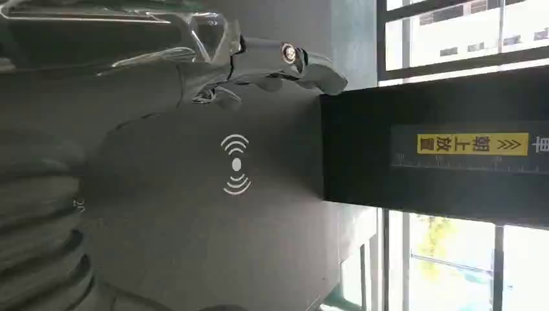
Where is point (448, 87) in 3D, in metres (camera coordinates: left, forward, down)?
(-0.177, 0.288, -0.072)

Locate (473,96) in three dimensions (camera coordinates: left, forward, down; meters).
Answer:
(-0.195, 0.275, -0.060)

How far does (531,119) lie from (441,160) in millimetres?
82

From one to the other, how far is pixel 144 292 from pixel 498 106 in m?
0.34

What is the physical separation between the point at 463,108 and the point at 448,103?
0.58 inches

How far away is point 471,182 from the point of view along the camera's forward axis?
0.937 feet

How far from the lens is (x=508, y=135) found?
0.857 ft

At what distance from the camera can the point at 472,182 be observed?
28.4cm

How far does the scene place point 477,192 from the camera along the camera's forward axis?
284 mm

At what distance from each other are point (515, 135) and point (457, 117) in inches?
2.00

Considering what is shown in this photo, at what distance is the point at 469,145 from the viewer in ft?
0.93

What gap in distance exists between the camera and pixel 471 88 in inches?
10.82

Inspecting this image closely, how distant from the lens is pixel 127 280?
174 millimetres

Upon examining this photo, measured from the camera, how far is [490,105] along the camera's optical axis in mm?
267

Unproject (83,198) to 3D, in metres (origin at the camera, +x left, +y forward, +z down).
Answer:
(0.109, 0.153, 0.023)

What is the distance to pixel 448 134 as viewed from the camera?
0.29 meters
